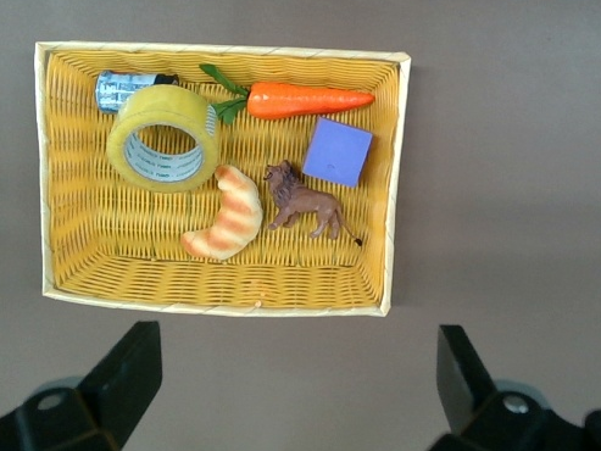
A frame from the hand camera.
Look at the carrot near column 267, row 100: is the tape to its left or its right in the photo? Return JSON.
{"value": "left"}
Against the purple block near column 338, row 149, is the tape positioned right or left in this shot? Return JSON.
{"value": "left"}
